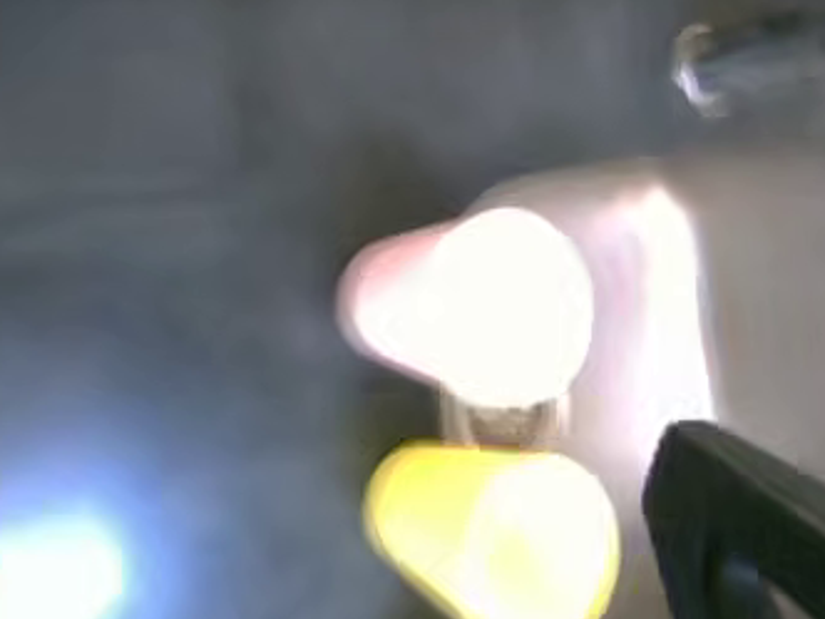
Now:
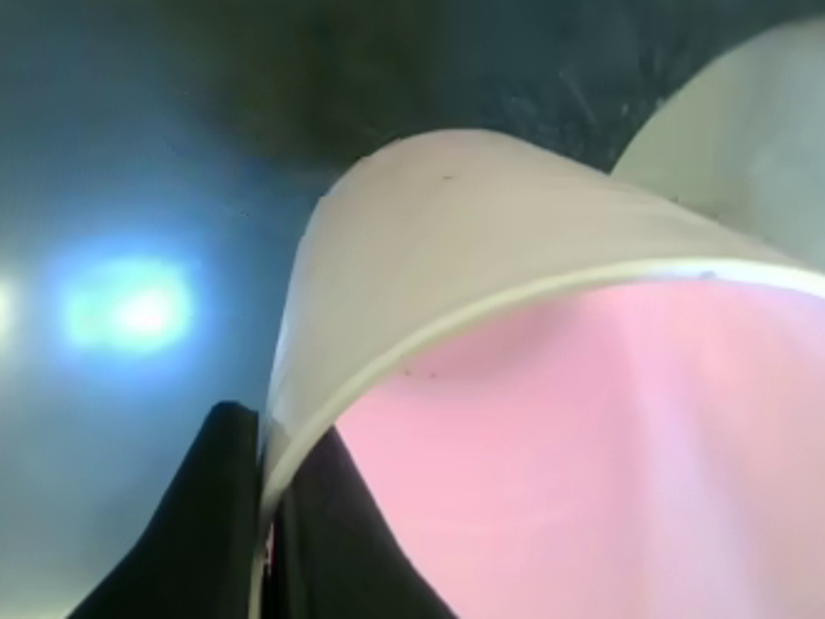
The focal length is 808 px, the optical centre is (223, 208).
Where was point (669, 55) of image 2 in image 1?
[429, 191]
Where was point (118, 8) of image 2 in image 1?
[121, 224]
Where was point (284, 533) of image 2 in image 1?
on the gripper
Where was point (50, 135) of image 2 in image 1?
[95, 306]
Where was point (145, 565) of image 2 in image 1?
on the gripper
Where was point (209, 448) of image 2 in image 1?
on the gripper
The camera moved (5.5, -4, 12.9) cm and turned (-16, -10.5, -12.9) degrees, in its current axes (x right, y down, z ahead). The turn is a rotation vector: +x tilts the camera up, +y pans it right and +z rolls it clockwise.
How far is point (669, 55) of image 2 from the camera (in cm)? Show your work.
Same point in image 1: (429, 191)
Lens distortion: small
Without the rotation = (429, 191) rotated by (16, 10.5, 12.9) degrees = (633, 21)
Disparity in x = 633 − 669 = -36 px
Pixels from centre = 633 − 223 = 410 px
Depth = (focal length × move right − pixels from centre × move ahead) / disparity = (808 × 5.5 − 410 × 12.9) / (-36) = (4444 − 5289) / (-36) = -845 / (-36) = 23.5 cm
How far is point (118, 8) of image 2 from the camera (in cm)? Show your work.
Same point in image 1: (121, 224)
Lens distortion: small
Without the rotation = (121, 224) rotated by (16, 10.5, 12.9) degrees = (293, -12)
Disparity in x = 293 − 118 = 175 px
Pixels from centre = 293 − 223 = 70 px
Depth = (focal length × move right − pixels from centre × move ahead) / disparity = (808 × 5.5 − 70 × 12.9) / 175 = (4444 − 903) / 175 = 3541 / 175 = 20.2 cm
